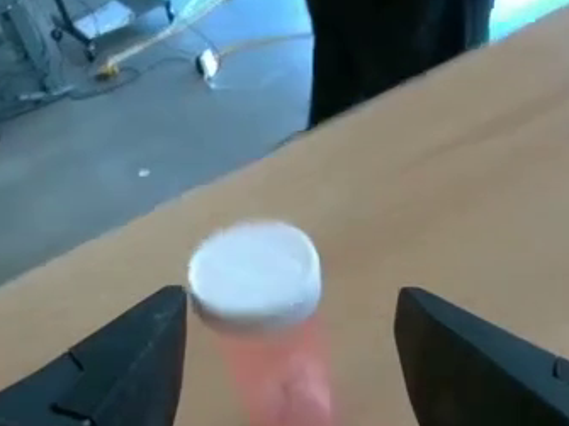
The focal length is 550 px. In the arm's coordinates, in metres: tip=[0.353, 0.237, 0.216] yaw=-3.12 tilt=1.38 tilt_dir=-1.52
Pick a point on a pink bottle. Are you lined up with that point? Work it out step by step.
Pink bottle: pixel (269, 340)
Spot straight below the gripper: (291, 319)
Offset right in the image ≈ -0.005 m
Offset up in the image ≈ 0.001 m
Image right, in the arm's axes = (cos(yaw), sin(yaw)) = (cos(-3.12), sin(-3.12)) = (-1.000, -0.022)
Image up, in the arm's axes = (-sin(yaw), cos(yaw)) = (0.022, -1.000)
Move = offset right × image right + offset up × image up = -0.005 × (-1.000, -0.022) + 0.001 × (0.022, -1.000) = (0.005, -0.001) m
Target = tip + move = (0.353, 0.237) + (0.005, -0.001) = (0.358, 0.236) m
Distance to move = √(0.005² + (-0.001)²) = 0.005 m
Lined up (within 0.02 m)? 0.005 < 0.02, so yes
